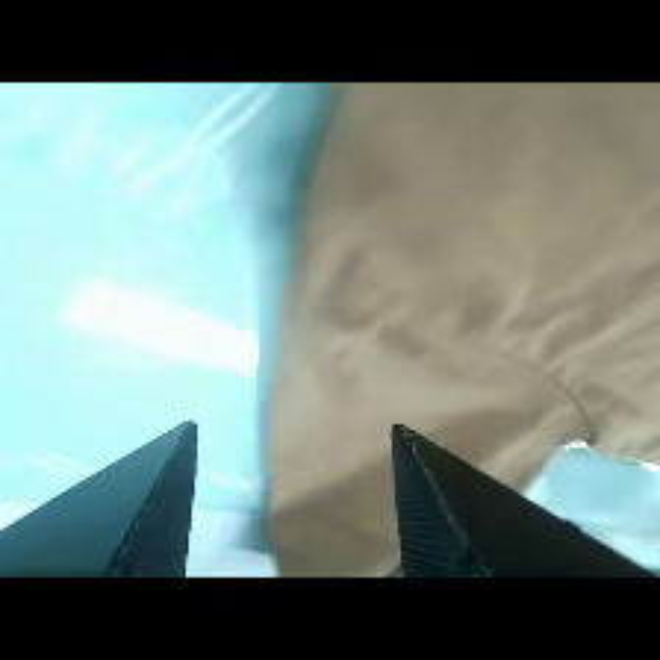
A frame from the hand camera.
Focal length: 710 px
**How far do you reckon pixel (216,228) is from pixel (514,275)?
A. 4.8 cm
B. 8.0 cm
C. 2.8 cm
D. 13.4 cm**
D. 13.4 cm

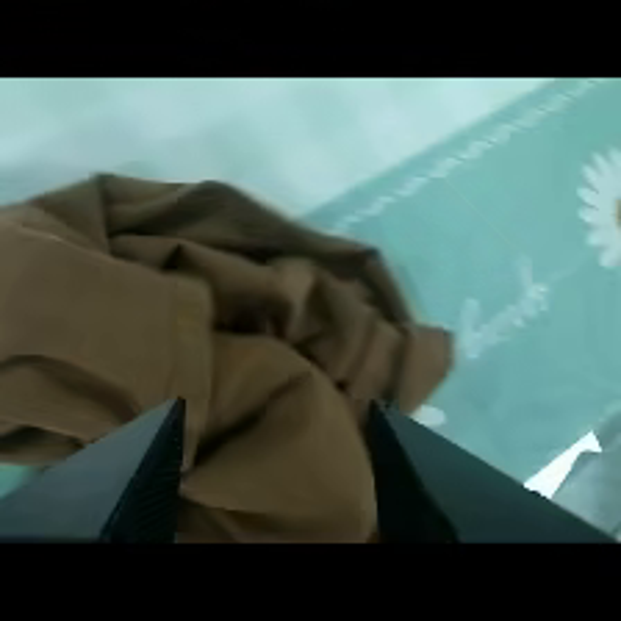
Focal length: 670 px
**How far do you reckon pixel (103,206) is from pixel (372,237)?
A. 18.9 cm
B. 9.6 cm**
A. 18.9 cm

